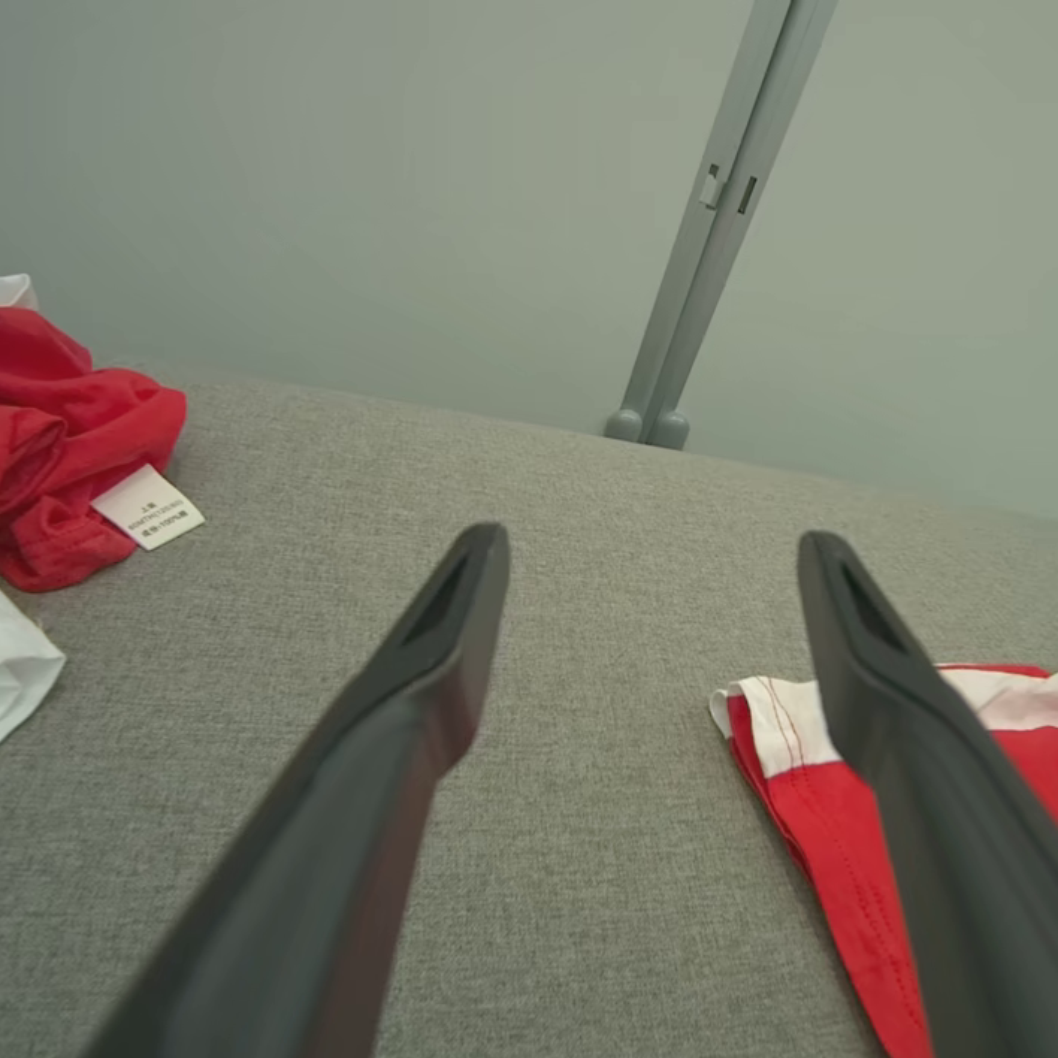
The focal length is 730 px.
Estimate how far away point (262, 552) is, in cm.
25.5
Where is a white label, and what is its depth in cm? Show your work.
Position in the image: (150, 510)
Endpoints: (120, 482), (175, 537)
Size in pixels = sqrt((175 - 120)^2 + (537 - 482)^2) = 78 px
Real size: about 2.8 cm
Depth = focal length * real size / size in pixels = 730 * 2.8 / 78 = 26.2 cm
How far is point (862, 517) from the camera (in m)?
0.437
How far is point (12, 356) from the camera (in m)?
0.242
